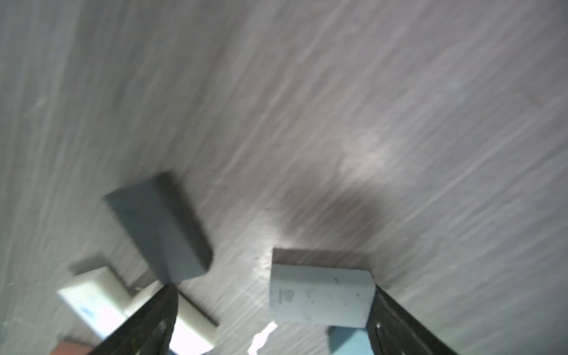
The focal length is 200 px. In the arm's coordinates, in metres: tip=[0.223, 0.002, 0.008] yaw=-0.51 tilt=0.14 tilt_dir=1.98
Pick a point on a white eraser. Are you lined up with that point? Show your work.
White eraser: pixel (194, 337)
Where the gripper would land: (275, 292)
Gap right in the image ≈ -0.041 m
Gap up in the image ≈ -0.027 m
Image right, in the arm's axes = (cos(yaw), sin(yaw)) = (cos(-0.51), sin(-0.51)) = (0.873, -0.488)
Image up, in the arm's axes = (-sin(yaw), cos(yaw)) = (0.488, 0.873)
Move = gap right × image right + gap up × image up = -0.041 × (0.873, -0.488) + (-0.027) × (0.488, 0.873) = (-0.049, -0.004) m
Target = tip + move = (0.223, 0.002) + (-0.049, -0.004) = (0.174, -0.002) m
Length of the move = √((-0.049)² + (-0.004)²) = 0.049 m
Lined up (within 0.02 m)? 0.049 ≥ 0.02, so no
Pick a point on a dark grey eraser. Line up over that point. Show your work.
Dark grey eraser: pixel (156, 218)
Where the gripper would land: (275, 292)
Gap right in the image ≈ -0.047 m
Gap up in the image ≈ 0.038 m
Image right, in the arm's axes = (cos(yaw), sin(yaw)) = (cos(-0.51), sin(-0.51)) = (0.873, -0.488)
Image up, in the arm's axes = (-sin(yaw), cos(yaw)) = (0.488, 0.873)
Move = gap right × image right + gap up × image up = -0.047 × (0.873, -0.488) + 0.038 × (0.488, 0.873) = (-0.022, 0.056) m
Target = tip + move = (0.223, 0.002) + (-0.022, 0.056) = (0.201, 0.058) m
Length of the move = √((-0.022)² + 0.056²) = 0.060 m
Lined up before moving (within 0.02 m)? 0.060 ≥ 0.02, so no
